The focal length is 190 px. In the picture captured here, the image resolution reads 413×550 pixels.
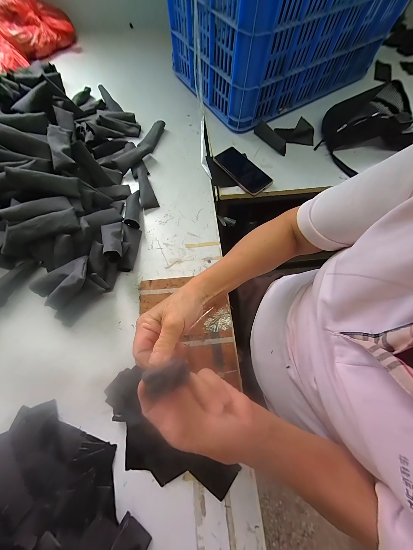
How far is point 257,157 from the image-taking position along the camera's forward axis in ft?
1.782

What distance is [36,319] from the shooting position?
1.290ft

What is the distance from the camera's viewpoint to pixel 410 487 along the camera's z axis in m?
0.146

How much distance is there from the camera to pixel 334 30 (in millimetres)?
445

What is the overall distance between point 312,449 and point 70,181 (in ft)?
1.889

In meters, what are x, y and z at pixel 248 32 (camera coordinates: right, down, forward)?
(0.083, -0.480, 0.382)

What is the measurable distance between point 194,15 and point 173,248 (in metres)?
0.564

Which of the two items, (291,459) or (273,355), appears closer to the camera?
(291,459)

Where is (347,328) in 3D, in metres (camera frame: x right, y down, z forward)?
(0.154, 0.059, 0.210)

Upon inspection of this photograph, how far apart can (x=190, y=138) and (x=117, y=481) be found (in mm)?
787

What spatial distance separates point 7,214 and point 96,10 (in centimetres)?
116.5

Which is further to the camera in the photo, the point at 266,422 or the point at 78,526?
the point at 78,526

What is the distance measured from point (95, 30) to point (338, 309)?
60.91 inches

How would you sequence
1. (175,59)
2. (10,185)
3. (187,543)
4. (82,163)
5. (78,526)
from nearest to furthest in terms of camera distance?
(78,526) → (187,543) → (10,185) → (82,163) → (175,59)

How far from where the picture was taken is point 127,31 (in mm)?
840

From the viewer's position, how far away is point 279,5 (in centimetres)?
37.5

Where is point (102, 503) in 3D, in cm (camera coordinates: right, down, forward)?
(-15.0, 33.1, 27.9)

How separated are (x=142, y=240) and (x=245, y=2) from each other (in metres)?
0.490

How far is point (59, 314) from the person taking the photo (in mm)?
371

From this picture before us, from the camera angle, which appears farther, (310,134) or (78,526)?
(310,134)

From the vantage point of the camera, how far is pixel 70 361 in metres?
0.370

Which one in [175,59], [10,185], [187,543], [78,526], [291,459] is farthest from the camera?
[175,59]

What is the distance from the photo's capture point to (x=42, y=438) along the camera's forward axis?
311 mm
